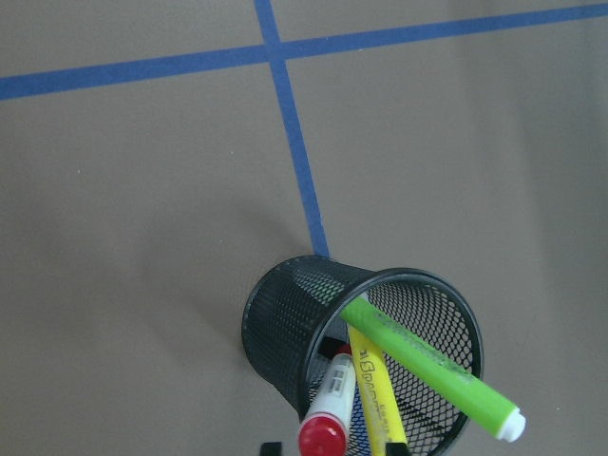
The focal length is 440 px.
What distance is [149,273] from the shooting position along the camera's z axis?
0.771 feet

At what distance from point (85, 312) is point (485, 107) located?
0.961 ft

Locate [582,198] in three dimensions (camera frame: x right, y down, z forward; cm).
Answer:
(23.3, -2.7, 36.7)

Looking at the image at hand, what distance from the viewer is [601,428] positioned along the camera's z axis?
39.2 centimetres

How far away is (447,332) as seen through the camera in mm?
216

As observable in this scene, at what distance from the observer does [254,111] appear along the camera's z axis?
0.25 metres

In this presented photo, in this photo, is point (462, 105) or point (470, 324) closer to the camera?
point (470, 324)

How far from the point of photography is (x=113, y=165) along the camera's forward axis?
22.6cm

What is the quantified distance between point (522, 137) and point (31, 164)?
1.070 ft

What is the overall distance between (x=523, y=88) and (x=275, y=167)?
211 mm

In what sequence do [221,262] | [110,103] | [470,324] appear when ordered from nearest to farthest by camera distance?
[470,324], [110,103], [221,262]

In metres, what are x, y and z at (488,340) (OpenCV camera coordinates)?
(0.140, 0.084, 0.333)

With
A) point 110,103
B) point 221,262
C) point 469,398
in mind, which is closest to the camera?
point 469,398

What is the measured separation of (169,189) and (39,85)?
7.7 centimetres

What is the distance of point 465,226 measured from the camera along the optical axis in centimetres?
31.9

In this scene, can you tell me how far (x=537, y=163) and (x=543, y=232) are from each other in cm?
5.5

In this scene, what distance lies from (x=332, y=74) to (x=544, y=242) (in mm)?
219

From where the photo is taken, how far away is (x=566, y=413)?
1.222 ft

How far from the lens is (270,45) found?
25.5 cm

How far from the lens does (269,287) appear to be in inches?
9.70

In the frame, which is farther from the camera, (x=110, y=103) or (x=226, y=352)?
(x=226, y=352)

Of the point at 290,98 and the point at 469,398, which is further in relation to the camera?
the point at 290,98

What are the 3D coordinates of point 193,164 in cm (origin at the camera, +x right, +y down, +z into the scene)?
(-6.1, -3.6, 24.1)
